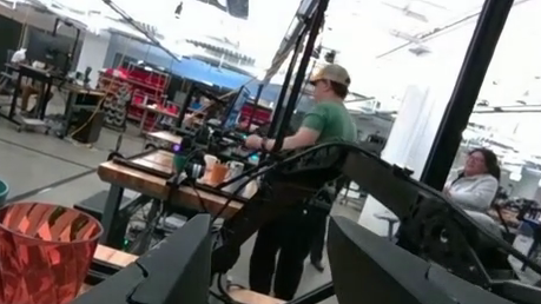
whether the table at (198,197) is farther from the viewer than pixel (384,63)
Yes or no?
No
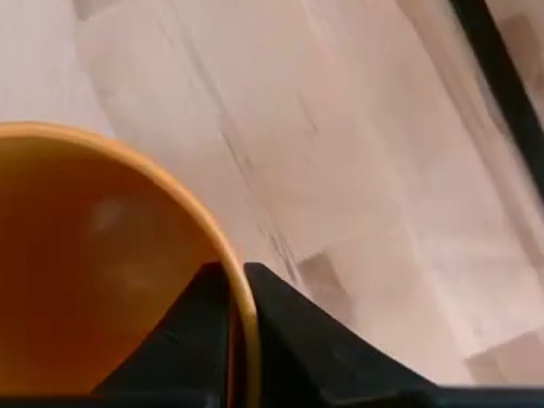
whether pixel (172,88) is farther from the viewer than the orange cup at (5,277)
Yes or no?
Yes
